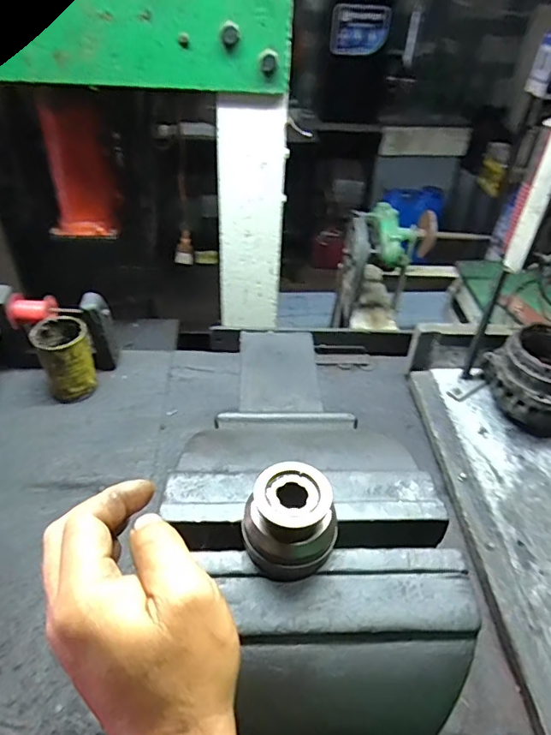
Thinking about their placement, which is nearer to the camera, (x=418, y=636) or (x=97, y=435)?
(x=418, y=636)

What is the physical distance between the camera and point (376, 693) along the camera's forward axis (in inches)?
11.10

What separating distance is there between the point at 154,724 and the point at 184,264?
112.6cm

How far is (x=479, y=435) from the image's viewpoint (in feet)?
2.411

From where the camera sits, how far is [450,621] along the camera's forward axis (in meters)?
0.291

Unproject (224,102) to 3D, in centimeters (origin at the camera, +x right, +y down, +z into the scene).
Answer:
(-7.6, -39.4, 74.3)

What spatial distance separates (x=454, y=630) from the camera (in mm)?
288

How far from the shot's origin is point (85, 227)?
3.186ft

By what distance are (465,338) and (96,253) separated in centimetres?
103.0

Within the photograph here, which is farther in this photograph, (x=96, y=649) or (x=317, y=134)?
(x=317, y=134)

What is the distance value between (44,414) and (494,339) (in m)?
0.712

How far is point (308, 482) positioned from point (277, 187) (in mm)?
651

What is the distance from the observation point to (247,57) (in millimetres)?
702

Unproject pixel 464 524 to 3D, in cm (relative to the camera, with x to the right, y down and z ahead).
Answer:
(24.0, 19.9, 63.4)

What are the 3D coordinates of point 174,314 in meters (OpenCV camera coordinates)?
(-0.292, -0.153, 1.448)

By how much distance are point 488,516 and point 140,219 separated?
1.037 m

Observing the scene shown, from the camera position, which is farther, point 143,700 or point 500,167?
point 500,167

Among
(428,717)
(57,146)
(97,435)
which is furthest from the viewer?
(57,146)

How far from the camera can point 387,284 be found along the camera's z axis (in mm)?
1241

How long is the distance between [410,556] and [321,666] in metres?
0.084

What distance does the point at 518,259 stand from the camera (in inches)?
23.86

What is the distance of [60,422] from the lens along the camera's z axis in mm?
750

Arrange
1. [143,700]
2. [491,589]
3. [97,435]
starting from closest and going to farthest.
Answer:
[143,700] < [491,589] < [97,435]
